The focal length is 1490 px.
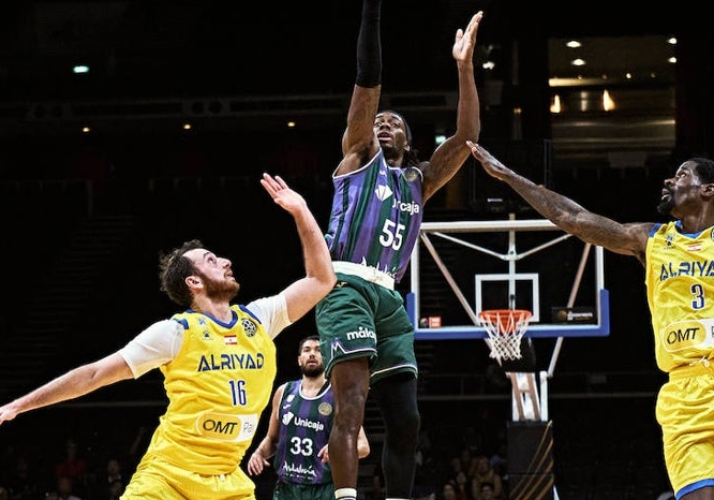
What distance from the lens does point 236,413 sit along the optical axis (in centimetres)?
692

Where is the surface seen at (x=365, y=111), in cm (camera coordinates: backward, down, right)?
(-772, -72, 4)

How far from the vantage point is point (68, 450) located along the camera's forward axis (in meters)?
22.3

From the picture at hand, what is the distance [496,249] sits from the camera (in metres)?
15.5

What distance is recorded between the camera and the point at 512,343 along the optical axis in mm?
14955

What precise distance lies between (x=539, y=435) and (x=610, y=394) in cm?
907

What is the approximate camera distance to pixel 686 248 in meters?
7.09

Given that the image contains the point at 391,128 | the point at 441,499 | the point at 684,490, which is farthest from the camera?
the point at 441,499

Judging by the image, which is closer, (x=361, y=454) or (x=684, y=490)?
(x=684, y=490)

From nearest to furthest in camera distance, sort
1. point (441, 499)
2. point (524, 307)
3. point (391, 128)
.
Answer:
point (391, 128) → point (524, 307) → point (441, 499)

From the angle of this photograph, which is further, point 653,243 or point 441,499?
point 441,499

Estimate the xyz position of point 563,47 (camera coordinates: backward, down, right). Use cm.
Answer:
(-3401, -461, 471)

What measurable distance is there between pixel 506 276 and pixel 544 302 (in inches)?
19.0

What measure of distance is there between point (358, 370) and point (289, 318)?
2.55ft

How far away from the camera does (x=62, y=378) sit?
21.6 feet

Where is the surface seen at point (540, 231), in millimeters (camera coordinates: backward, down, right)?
(-15453, -196, 1914)

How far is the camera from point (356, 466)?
25.7 ft

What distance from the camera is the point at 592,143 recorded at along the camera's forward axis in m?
36.0

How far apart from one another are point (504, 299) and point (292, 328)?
10849mm

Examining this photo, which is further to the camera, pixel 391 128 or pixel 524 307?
pixel 524 307

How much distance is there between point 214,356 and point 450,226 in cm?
808

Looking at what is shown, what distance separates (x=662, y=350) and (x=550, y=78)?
28.3 meters

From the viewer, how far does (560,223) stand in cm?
750
